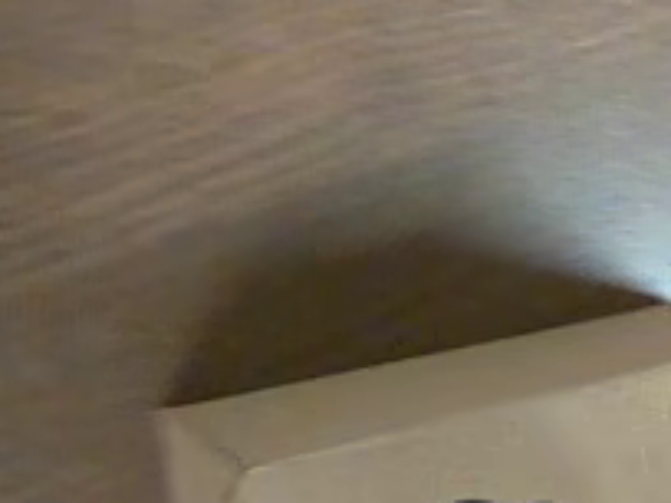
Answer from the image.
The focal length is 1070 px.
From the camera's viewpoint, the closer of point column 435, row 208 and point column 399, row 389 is point column 399, row 389.
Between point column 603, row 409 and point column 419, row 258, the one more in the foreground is point column 603, row 409.
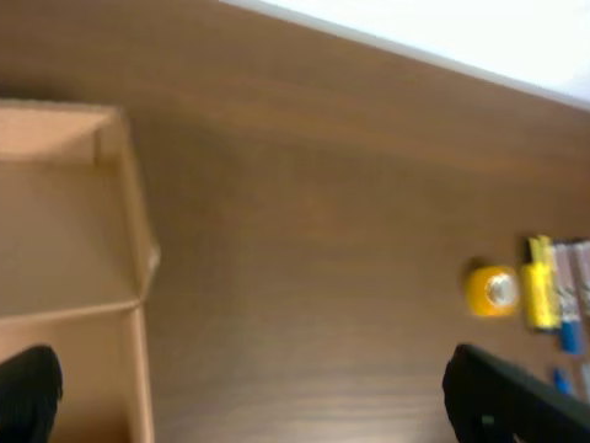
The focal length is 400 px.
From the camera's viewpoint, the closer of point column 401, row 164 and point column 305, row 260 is point column 305, row 260.
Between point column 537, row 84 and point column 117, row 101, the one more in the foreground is point column 117, row 101.
